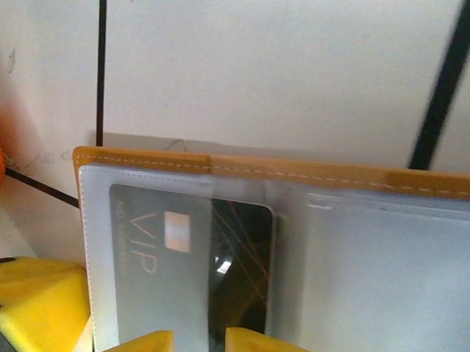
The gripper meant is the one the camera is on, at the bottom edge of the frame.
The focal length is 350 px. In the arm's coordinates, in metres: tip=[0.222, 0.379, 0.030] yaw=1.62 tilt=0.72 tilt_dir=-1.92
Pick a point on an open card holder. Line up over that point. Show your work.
Open card holder: pixel (281, 169)
Going straight down, the gripper lands at: (220, 332)
Offset right in the image: about 0.015 m
Offset up in the image: about 0.047 m
Image right, in the arm's axes = (cos(yaw), sin(yaw)) = (cos(1.62), sin(1.62)) = (-0.049, 0.999)
Image up, in the arm's axes = (-sin(yaw), cos(yaw)) = (-0.999, -0.049)
Move = offset right * image right + offset up * image up = 0.015 * (-0.049, 0.999) + 0.047 * (-0.999, -0.049) = (-0.048, 0.013) m
New position = tip + move = (0.222, 0.379) + (-0.048, 0.013) = (0.174, 0.392) m
Length of the move = sqrt((-0.048)^2 + 0.013^2) = 0.050 m
Lined up to begin with (within 0.02 m)? 0.050 >= 0.02, so no
